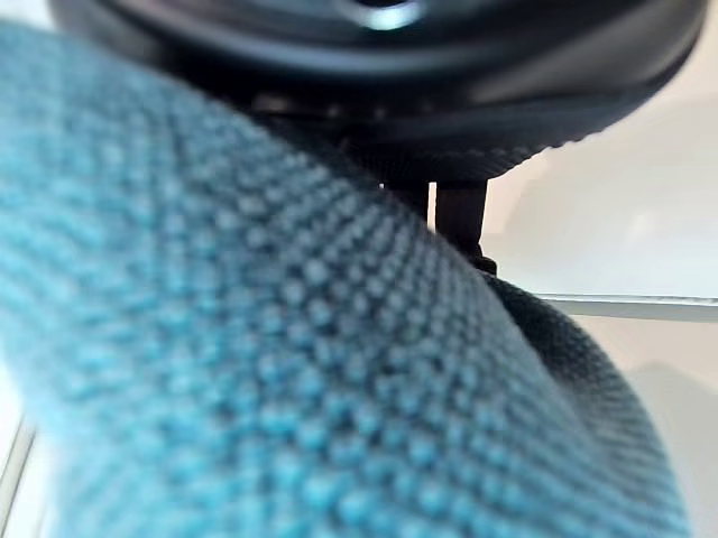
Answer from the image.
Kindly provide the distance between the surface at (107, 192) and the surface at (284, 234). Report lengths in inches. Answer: 0.8 in
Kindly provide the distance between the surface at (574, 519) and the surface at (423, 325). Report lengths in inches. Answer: 1.2 in
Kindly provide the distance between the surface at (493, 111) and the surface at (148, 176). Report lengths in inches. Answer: 1.9 in
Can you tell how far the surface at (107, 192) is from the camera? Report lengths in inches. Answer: 1.6 in
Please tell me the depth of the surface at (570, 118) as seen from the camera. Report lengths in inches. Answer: 2.1 in
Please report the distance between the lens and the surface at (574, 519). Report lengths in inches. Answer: 1.6 in
